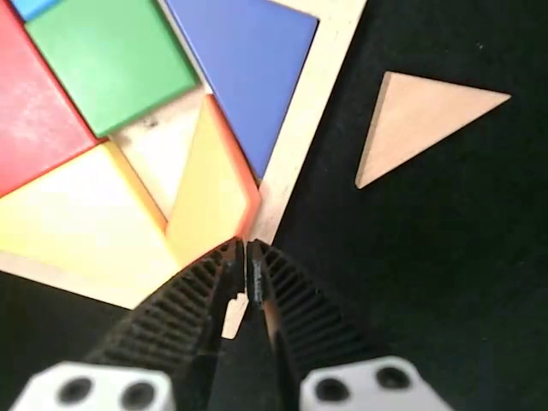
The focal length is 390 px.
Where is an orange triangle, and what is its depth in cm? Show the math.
Location: (210, 193)
Endpoints: (181, 176), (259, 198)
Apparent span = √((259 - 181)² + (198 - 176)²) = 81 px
Physical span ≈ 2.7 cm
Distance = focal length × physical span / apparent span = 390 × 2.7 / 81 = 13.0 cm
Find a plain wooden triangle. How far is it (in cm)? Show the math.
Location: (411, 120)
Endpoints: (392, 72), (434, 143)
Apparent span = √((434 - 392)² + (143 - 72)²) = 82 px
Physical span ≈ 2.5 cm
Distance = focal length × physical span / apparent span = 390 × 2.5 / 82 = 11.9 cm
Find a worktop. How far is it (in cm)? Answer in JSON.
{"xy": [428, 283], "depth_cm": 13.9}
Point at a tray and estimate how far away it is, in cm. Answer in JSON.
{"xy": [295, 163], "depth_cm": 12.4}
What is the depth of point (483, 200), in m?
0.127
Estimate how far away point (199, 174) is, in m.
0.125
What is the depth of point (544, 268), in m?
0.135
